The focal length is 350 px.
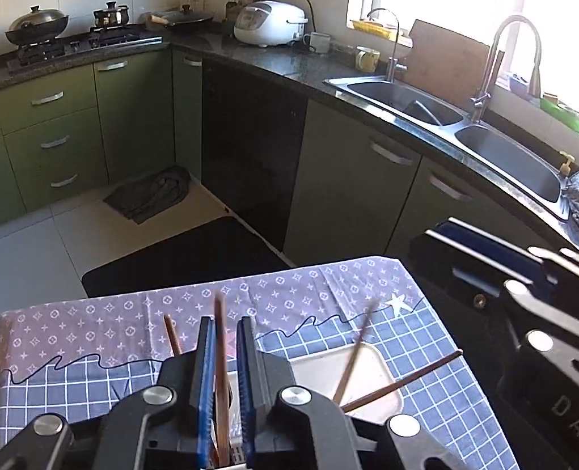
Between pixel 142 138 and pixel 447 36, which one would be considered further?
pixel 142 138

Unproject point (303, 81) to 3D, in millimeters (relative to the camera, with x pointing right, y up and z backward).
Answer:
(59, 477, -1018)

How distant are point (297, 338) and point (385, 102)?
3.179 feet

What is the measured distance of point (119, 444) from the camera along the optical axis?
0.181 ft

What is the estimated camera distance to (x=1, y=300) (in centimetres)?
108.0

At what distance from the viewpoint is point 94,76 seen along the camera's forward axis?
1.262 meters

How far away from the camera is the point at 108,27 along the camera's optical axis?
136.8 centimetres

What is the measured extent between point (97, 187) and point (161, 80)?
2.156 feet

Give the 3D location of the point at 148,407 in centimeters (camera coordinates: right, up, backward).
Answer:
(-3.1, -4.0, -6.9)

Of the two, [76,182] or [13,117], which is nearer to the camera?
[13,117]

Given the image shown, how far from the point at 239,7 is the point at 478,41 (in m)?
1.180

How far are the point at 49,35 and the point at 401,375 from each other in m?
1.808

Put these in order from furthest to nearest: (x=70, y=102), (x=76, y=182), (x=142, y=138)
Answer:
(x=142, y=138)
(x=76, y=182)
(x=70, y=102)

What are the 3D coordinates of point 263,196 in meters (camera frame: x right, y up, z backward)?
(-0.105, 0.157, -1.416)

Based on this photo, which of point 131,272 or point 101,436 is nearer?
point 101,436

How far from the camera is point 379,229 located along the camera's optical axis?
3.341 feet

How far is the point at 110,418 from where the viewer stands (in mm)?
62

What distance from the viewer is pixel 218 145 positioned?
1.521m

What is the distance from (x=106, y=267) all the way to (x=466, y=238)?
4.898 feet

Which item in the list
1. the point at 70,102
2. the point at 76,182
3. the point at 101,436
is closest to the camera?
the point at 101,436

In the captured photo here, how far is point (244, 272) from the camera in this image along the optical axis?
1437mm

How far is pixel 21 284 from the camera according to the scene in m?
1.171

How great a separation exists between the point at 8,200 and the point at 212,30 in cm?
138.0
